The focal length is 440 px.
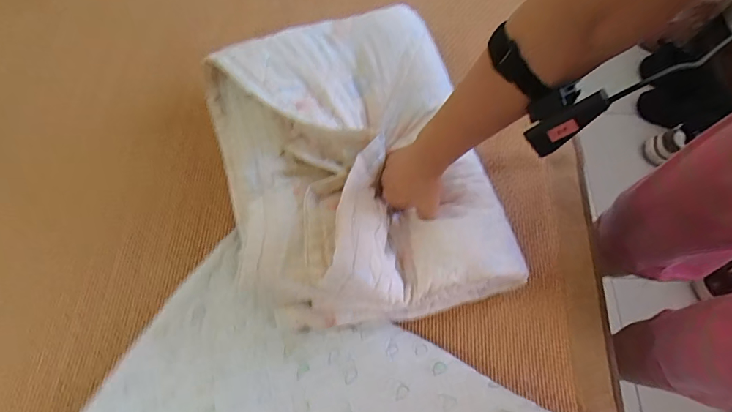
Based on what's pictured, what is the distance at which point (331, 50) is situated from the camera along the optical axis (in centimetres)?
63.6

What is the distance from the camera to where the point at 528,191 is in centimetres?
65.7

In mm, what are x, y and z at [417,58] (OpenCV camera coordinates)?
(74, -211, 636)

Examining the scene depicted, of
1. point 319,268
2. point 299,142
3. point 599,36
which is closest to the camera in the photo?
point 599,36

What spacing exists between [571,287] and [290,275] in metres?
0.383

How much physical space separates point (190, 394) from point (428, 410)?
26.6cm

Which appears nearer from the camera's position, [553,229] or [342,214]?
[342,214]

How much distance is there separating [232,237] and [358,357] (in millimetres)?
234

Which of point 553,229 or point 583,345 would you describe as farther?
point 553,229

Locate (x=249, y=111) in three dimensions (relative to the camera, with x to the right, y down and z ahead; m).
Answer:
(-0.166, -0.135, 0.639)

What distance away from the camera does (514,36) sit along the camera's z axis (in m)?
0.360

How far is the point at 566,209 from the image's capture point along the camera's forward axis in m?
0.641

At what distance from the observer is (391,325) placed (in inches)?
21.52

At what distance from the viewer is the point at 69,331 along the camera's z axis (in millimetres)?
591

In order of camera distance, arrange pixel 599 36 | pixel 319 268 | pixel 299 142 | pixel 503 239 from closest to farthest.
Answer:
pixel 599 36 < pixel 319 268 < pixel 503 239 < pixel 299 142

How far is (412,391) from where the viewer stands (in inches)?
18.31

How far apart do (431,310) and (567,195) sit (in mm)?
275

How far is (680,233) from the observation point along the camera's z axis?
1.987 feet

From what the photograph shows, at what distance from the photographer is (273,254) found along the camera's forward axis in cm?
49.8

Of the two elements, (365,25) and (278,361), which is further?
(365,25)

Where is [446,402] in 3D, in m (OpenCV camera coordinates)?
(0.082, 0.201, 0.447)

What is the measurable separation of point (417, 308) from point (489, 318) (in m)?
0.108

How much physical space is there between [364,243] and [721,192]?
434mm
